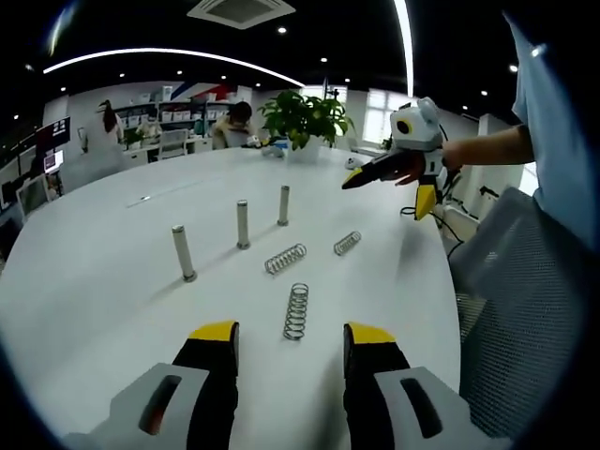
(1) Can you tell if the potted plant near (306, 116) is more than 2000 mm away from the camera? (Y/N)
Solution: N
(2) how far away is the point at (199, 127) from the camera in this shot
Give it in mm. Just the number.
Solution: 3349
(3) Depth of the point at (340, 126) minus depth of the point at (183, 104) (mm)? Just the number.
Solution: -3098
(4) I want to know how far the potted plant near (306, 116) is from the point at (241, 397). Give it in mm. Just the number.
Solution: 810
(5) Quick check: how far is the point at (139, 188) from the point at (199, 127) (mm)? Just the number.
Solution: 3921
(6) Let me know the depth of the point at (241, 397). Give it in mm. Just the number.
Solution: 88
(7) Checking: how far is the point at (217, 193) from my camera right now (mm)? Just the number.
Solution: 396
